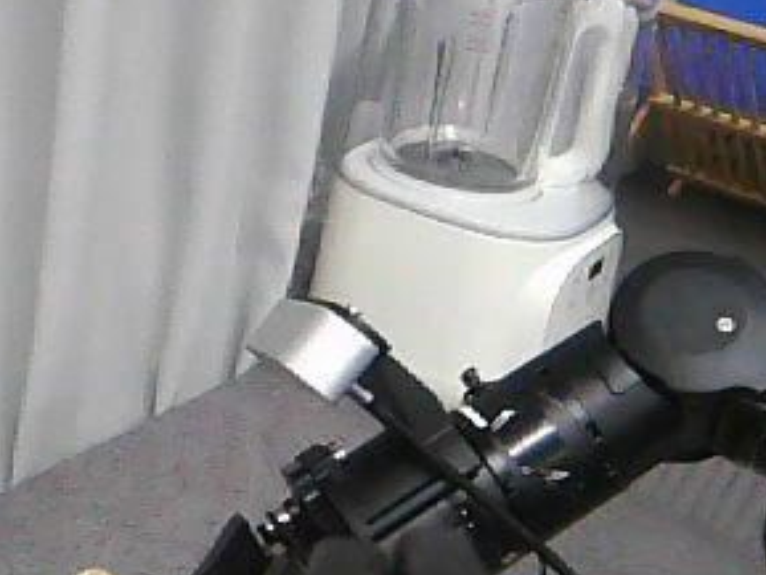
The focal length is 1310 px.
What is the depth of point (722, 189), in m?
1.546
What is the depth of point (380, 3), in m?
0.933
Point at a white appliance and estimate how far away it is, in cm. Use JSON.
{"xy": [473, 237], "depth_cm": 91.3}
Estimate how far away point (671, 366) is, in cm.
44.6
